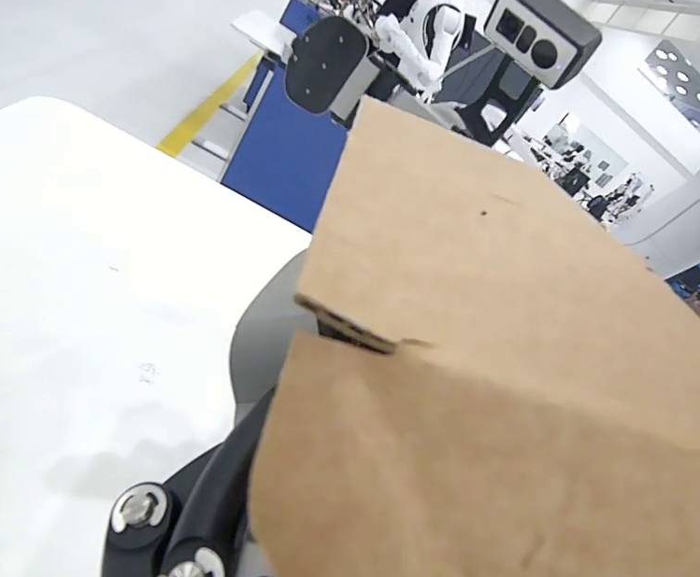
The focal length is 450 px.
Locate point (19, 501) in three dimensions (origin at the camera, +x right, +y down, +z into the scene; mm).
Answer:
(-219, 141, 285)

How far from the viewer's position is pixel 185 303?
500 millimetres

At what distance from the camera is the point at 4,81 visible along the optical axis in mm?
1836

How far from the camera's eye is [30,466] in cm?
30.3

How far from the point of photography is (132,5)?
3413 mm

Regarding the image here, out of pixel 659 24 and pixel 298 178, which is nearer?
pixel 298 178

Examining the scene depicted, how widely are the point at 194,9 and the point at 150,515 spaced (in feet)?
17.072

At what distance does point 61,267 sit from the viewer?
442 millimetres

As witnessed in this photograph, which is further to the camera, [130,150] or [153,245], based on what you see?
[130,150]

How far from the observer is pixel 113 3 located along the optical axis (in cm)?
323.1

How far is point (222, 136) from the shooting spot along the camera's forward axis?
261.5 cm

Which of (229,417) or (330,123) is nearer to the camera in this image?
(229,417)

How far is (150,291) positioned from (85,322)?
0.278 ft

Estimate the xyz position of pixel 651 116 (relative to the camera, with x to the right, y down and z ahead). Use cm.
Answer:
(410.5, -234.9, 588.7)

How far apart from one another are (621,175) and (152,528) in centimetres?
735.7

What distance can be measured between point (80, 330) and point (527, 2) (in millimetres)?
435

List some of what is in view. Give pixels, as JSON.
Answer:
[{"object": "carton", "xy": [539, 383]}]

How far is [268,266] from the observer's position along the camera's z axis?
648 millimetres
